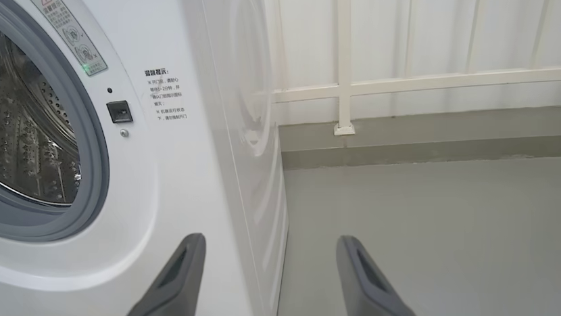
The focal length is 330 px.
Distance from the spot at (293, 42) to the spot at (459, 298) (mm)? Estimated: 844 millimeters.
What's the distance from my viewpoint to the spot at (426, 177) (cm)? It's 101.8 centimeters away.
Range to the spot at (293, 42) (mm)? 1106 millimeters.
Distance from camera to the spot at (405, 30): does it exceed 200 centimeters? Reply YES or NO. NO
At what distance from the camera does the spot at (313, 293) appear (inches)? 26.4 inches, roughly.
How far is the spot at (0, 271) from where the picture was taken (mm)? Maybe 458 millimeters.
